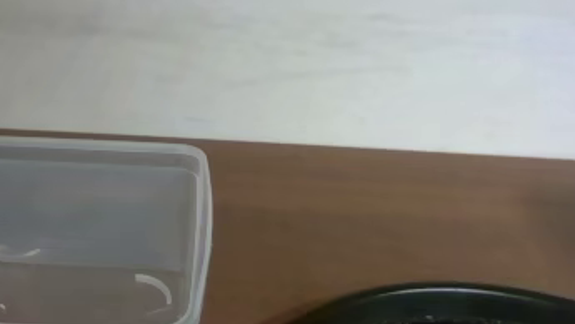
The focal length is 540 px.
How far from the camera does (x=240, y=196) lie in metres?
0.514

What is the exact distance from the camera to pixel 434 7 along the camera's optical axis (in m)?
0.590

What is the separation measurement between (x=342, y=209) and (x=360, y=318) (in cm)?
16.5

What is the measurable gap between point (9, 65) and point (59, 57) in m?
0.059

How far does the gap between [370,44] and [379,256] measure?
0.818 feet

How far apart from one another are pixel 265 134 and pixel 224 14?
14.2 cm

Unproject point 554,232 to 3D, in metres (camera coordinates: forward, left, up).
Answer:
(0.515, -0.232, -0.064)

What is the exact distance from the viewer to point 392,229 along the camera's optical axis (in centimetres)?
49.0

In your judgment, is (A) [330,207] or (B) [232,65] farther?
(B) [232,65]

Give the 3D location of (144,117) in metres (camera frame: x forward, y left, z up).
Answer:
(0.611, 0.165, 0.051)

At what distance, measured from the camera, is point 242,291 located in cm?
38.7

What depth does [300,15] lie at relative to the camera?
22.83 inches

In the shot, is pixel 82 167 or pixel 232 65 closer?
pixel 82 167

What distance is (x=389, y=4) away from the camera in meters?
0.584

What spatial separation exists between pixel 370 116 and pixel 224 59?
176 mm

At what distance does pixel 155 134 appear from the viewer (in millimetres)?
622

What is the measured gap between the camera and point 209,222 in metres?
0.279

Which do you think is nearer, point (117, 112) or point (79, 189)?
point (79, 189)

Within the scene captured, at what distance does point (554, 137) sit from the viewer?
0.663 metres

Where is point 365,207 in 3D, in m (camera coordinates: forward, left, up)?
(0.520, -0.071, -0.044)

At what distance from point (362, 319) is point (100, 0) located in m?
0.413

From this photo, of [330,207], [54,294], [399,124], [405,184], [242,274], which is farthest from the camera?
[399,124]

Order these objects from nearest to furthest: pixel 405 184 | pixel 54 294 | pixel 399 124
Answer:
pixel 54 294 < pixel 405 184 < pixel 399 124
